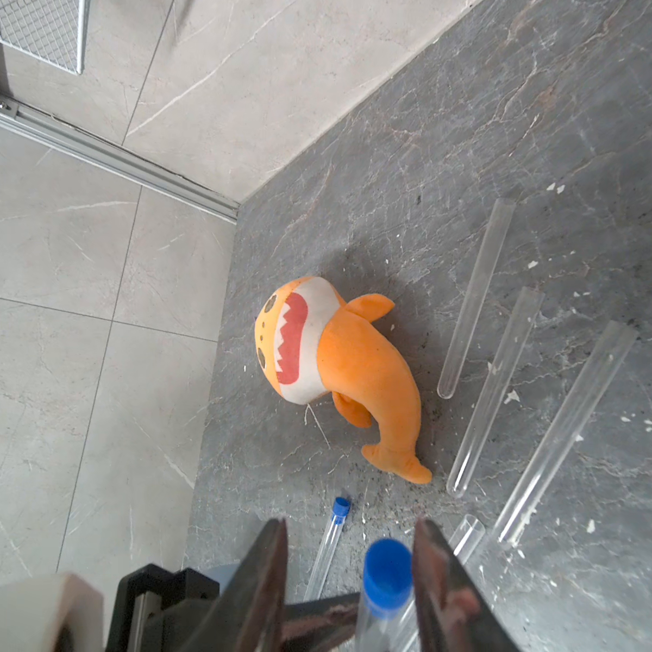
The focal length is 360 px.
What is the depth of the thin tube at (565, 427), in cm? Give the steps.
Physical span ≈ 14.9 cm
Edges: (500, 542), (624, 326)
Span in pixels = √((624 − 500)² + (542 − 326)²) = 249 px
Depth = focal length × physical span ÷ span in pixels = 360 × 14.9 ÷ 249 = 21.5 cm
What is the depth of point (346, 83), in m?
0.481
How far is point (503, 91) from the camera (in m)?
0.306
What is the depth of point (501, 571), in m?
0.239
